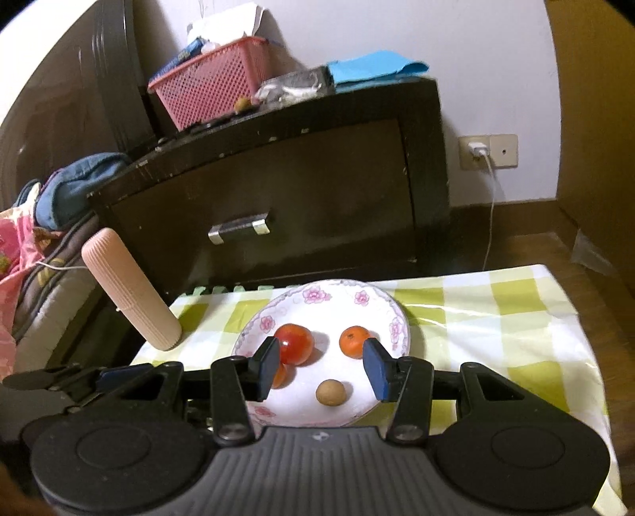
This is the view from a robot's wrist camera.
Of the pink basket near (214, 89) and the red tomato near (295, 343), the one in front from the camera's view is the red tomato.
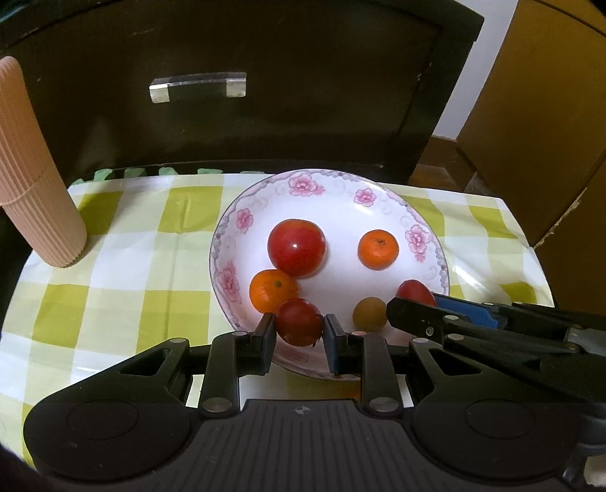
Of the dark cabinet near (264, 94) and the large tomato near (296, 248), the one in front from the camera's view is the large tomato.
